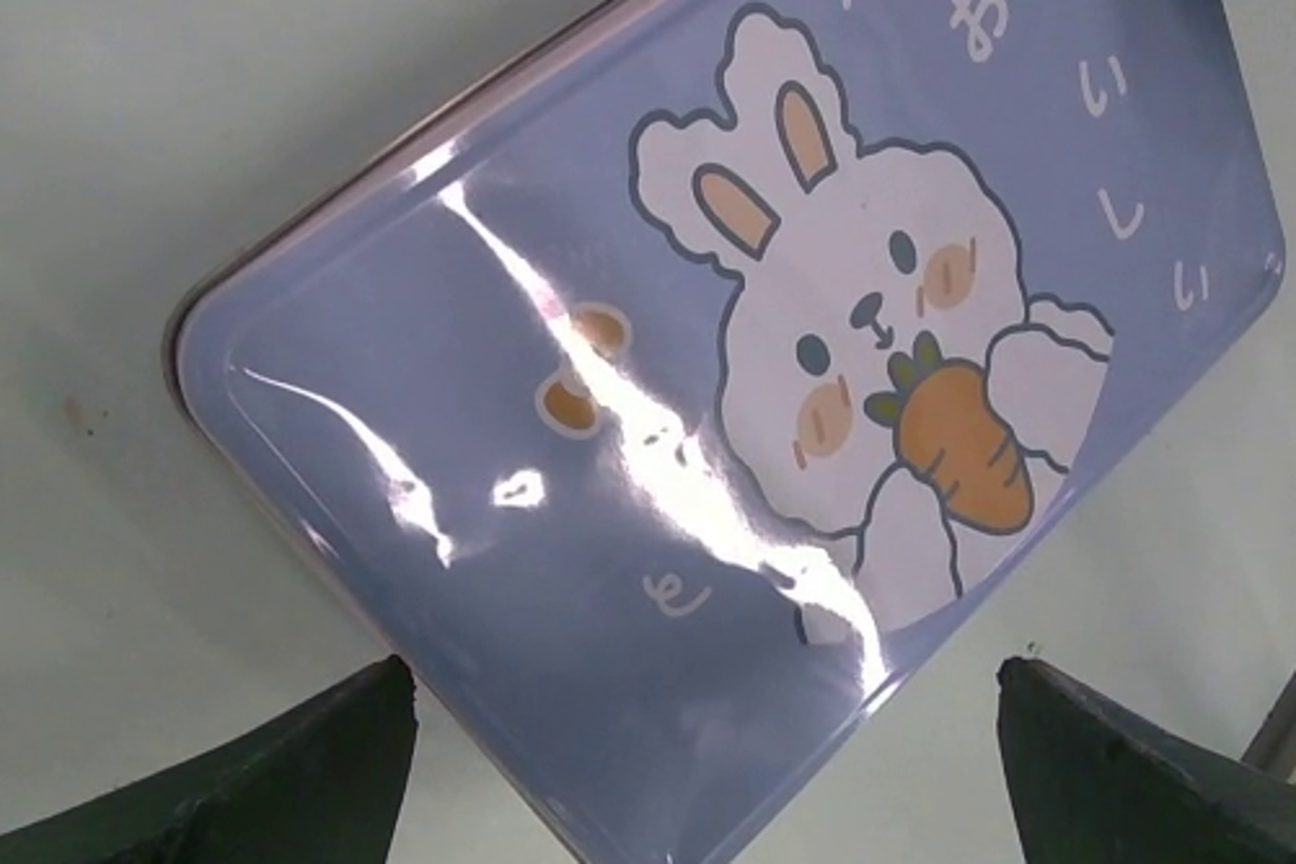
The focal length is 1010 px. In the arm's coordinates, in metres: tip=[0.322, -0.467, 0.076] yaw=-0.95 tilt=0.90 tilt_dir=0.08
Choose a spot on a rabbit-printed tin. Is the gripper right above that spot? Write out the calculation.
Rabbit-printed tin: pixel (684, 378)
Going straight down, the gripper lands at: (683, 669)
Offset right in the image ≈ 0.001 m
Offset up in the image ≈ 0.044 m
Image right, in the arm's axes = (cos(yaw), sin(yaw)) = (cos(-0.95), sin(-0.95)) = (0.582, -0.813)
Image up, in the arm's axes = (-sin(yaw), cos(yaw)) = (0.813, 0.582)
Move = offset right · image right + offset up · image up = 0.001 · (0.582, -0.813) + 0.044 · (0.813, 0.582) = (0.036, 0.025) m
Goal = tip + move = (0.322, -0.467) + (0.036, 0.025) = (0.358, -0.442) m
Distance to move = √(0.036² + 0.025²) = 0.044 m
Lined up (within 0.02 m)? 0.044 ≥ 0.02, so no
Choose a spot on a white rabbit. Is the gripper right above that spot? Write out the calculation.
White rabbit: pixel (873, 257)
Going straight down, the gripper lands at: (683, 669)
Offset right in the image ≈ 0.034 m
Offset up in the image ≈ 0.063 m
Image right, in the arm's axes = (cos(yaw), sin(yaw)) = (cos(-0.95), sin(-0.95)) = (0.582, -0.813)
Image up, in the arm's axes = (-sin(yaw), cos(yaw)) = (0.813, 0.582)
Move = offset right · image right + offset up · image up = 0.034 · (0.582, -0.813) + 0.063 · (0.813, 0.582) = (0.071, 0.009) m
Goal = tip + move = (0.322, -0.467) + (0.071, 0.009) = (0.393, -0.458) m
Distance to move = √(0.071² + 0.009²) = 0.072 m
Lined up (within 0.02 m)? 0.072 ≥ 0.02, so no
